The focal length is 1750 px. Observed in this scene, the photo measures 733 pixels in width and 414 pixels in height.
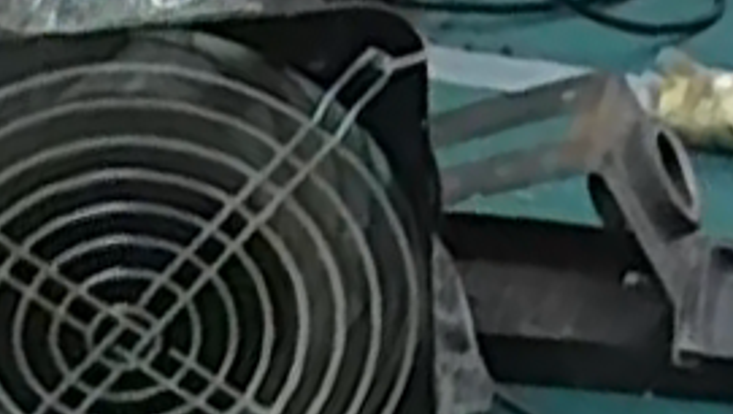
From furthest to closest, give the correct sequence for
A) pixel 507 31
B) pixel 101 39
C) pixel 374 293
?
1. pixel 507 31
2. pixel 374 293
3. pixel 101 39

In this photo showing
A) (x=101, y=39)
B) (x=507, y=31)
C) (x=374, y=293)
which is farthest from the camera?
(x=507, y=31)

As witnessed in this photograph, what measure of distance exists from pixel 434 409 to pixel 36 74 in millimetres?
138

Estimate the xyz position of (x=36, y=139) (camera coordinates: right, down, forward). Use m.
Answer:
(-0.074, -0.015, 0.390)

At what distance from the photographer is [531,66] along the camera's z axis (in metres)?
0.716

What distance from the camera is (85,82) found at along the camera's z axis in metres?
0.385

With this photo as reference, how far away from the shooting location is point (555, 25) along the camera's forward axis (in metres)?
0.738

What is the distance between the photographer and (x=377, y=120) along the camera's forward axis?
406 mm

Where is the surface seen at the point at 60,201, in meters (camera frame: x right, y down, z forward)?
(-0.069, -0.001, 0.397)

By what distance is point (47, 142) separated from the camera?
1.281 ft

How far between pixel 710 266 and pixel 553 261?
51 millimetres

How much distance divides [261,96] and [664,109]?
29.1 centimetres

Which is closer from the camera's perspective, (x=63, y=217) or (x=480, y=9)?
(x=63, y=217)

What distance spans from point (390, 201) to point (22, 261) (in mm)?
87

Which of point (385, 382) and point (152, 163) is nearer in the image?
point (152, 163)

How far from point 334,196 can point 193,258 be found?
36 millimetres

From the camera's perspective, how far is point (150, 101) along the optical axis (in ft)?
1.276

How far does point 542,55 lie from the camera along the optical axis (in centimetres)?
72.8

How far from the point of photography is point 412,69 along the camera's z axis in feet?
1.301

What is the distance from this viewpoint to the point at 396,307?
1.404 feet

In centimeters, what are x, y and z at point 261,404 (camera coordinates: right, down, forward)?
(-2.6, 4.8, 42.8)

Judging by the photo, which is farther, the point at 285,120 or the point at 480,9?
the point at 480,9

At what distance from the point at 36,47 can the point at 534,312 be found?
8.56 inches
